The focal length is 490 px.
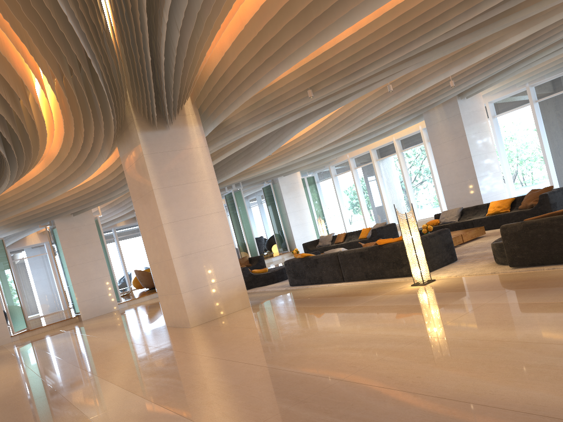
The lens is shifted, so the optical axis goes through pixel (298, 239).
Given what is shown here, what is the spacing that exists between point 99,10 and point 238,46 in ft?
6.32

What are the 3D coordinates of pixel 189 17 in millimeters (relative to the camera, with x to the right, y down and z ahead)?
(-1201, -2459, 5401)

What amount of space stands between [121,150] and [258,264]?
787 cm

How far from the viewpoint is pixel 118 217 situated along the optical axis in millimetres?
22190

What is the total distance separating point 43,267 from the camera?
22783 mm

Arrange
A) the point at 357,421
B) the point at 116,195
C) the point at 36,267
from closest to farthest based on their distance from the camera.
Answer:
1. the point at 357,421
2. the point at 116,195
3. the point at 36,267

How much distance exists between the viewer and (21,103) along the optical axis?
9.49 m

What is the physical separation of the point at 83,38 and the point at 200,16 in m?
1.34

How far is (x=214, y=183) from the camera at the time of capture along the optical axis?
9134mm

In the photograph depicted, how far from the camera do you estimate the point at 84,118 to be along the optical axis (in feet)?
29.5

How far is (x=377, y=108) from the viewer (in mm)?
12472

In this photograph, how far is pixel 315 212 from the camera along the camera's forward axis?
2308cm

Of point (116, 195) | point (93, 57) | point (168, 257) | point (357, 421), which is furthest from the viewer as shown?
point (116, 195)

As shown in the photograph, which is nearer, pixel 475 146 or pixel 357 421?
pixel 357 421

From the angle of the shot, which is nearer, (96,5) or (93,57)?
(96,5)

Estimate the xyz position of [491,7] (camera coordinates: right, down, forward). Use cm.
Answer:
(284, -340, 715)

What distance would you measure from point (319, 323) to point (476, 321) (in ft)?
7.16

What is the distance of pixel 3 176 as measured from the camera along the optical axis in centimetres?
966

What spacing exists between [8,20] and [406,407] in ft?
16.7

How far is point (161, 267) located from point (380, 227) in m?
7.29

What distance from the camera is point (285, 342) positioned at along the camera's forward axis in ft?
18.3

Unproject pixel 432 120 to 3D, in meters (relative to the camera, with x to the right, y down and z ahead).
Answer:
(3.99, -3.53, 14.51)

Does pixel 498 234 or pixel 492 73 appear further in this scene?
pixel 492 73
